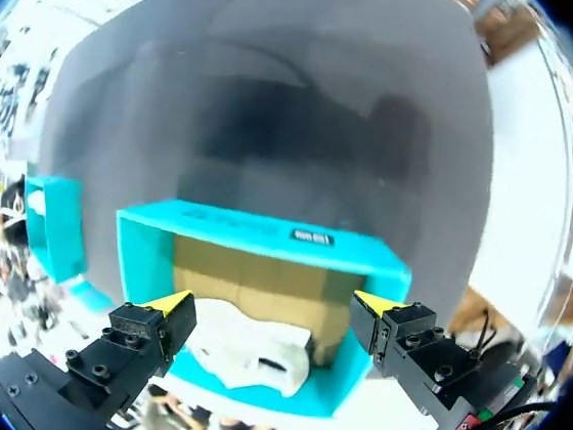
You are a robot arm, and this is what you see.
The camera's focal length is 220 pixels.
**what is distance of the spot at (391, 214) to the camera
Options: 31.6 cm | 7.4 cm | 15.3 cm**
31.6 cm

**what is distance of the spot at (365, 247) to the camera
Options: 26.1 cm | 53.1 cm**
26.1 cm

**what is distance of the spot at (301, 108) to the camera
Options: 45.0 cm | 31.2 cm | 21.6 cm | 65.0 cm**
31.2 cm

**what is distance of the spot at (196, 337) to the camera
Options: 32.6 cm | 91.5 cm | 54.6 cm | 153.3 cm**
32.6 cm

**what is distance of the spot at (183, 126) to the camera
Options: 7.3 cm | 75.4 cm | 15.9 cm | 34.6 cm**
34.6 cm

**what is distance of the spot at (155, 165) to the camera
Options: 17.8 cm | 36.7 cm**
36.7 cm

